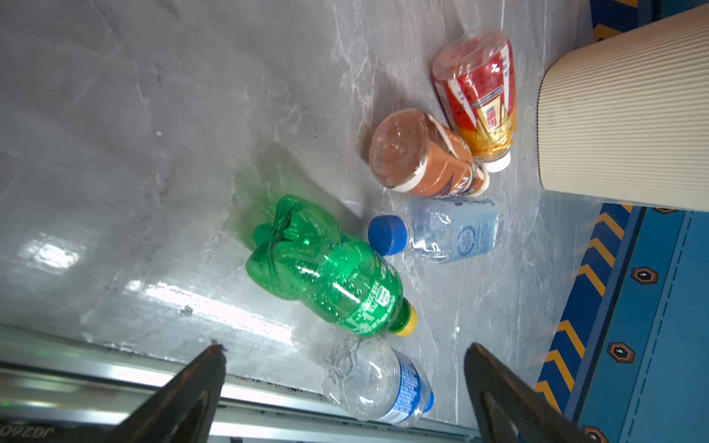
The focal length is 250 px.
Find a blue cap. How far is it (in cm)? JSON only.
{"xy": [387, 234], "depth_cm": 20.0}
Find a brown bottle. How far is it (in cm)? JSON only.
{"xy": [422, 162], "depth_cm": 17.3}
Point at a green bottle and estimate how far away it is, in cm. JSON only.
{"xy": [314, 265], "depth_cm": 14.4}
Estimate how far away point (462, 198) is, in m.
0.243
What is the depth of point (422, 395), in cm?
23.4
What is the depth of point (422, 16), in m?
0.234
